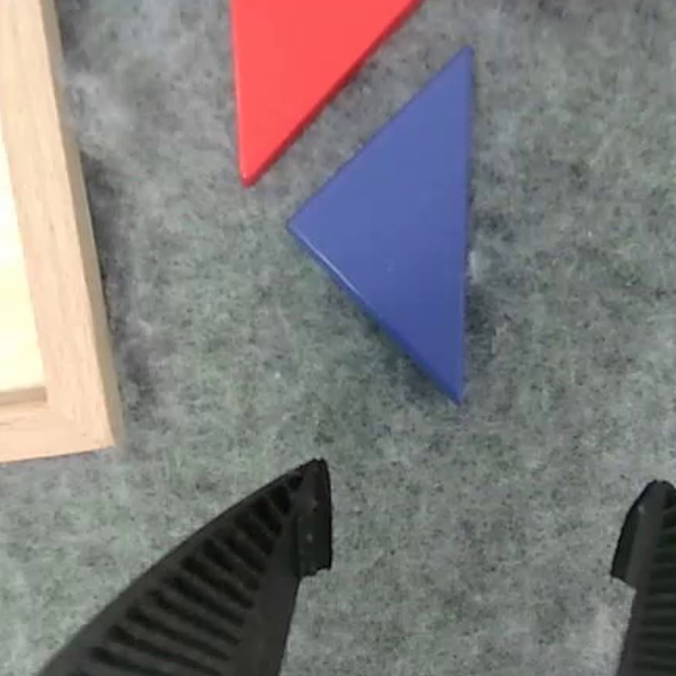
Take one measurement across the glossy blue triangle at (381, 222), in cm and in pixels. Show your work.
True size ~ 3.3 cm
Opposite edges: (292, 219), (468, 225)
Size in the image = sqrt((468 - 292)**2 + (225 - 219)**2) = 176 px
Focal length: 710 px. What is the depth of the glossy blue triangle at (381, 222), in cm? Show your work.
Depth = focal length * true size / size in the image = 710 * 3.3 / 176 = 13.3 cm
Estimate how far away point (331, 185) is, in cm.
13.2
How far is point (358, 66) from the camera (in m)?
0.134
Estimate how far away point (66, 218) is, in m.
0.128
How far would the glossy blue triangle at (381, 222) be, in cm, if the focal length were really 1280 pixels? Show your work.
Depth = focal length * true size / size in the image = 1280 * 3.3 / 176 = 24.0 cm
